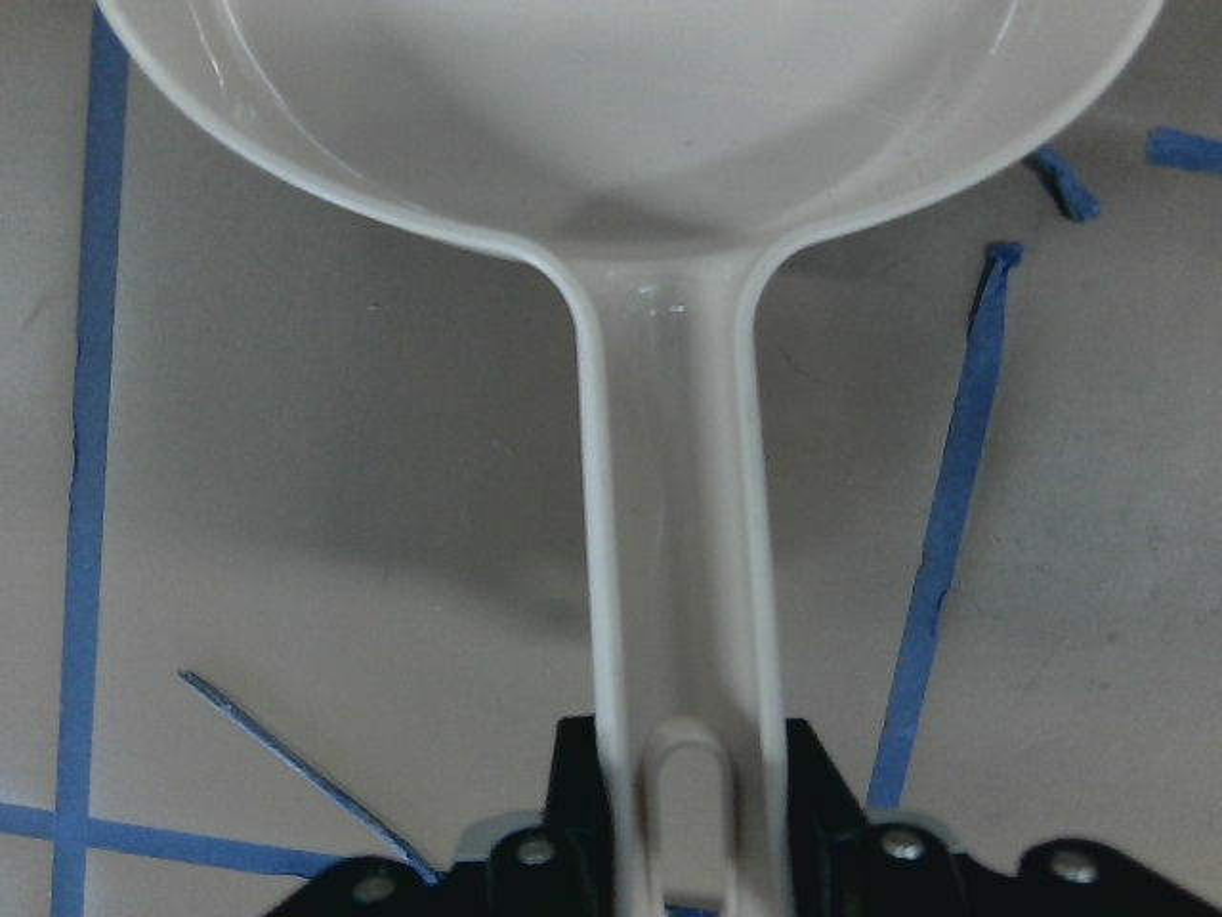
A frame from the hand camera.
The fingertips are 9.0 centimetres off the table.
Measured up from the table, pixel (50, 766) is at 0.0 centimetres.
